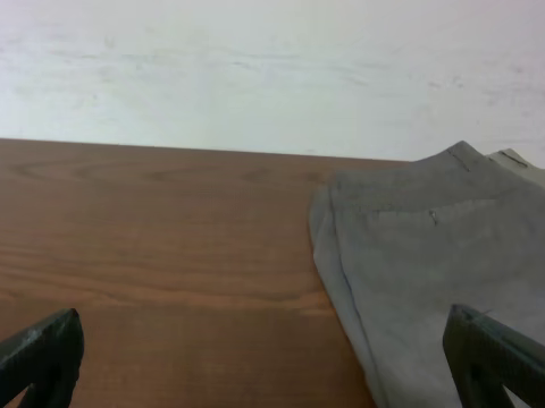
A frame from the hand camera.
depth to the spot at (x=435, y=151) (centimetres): 60
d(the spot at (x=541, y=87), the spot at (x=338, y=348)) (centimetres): 52
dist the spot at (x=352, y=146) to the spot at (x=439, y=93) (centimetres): 15
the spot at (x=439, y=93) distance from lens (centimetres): 56
